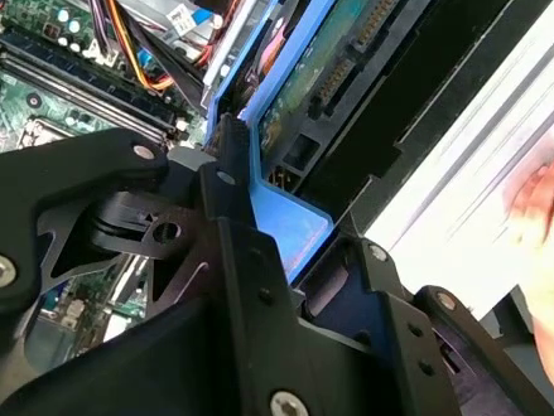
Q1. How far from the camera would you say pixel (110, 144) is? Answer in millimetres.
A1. 103

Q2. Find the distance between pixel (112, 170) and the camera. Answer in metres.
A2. 0.096

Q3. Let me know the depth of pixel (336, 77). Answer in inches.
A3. 5.4

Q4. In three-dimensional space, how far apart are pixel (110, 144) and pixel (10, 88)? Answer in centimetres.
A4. 31.3

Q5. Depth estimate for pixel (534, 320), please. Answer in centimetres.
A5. 50.7

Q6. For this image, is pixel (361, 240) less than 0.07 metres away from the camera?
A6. No.

